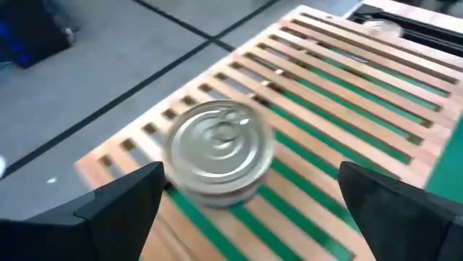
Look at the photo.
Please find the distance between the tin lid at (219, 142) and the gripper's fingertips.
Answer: 7.0 cm
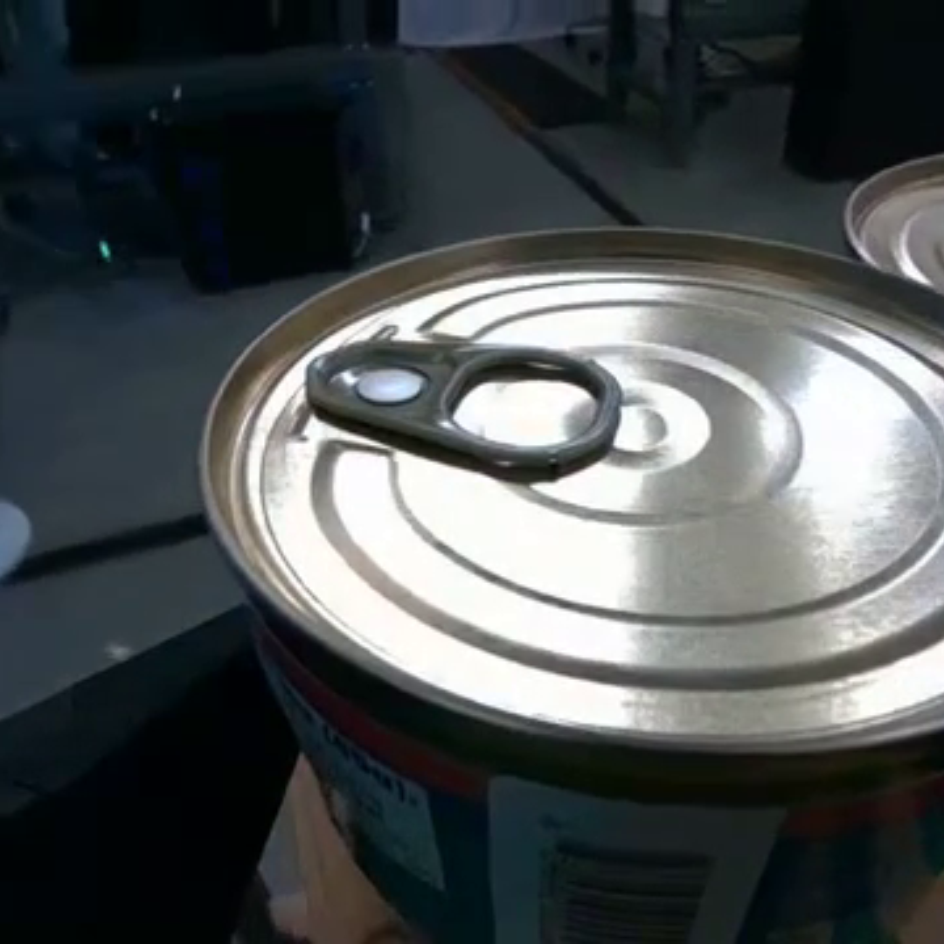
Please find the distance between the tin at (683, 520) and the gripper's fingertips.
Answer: 3.2 cm
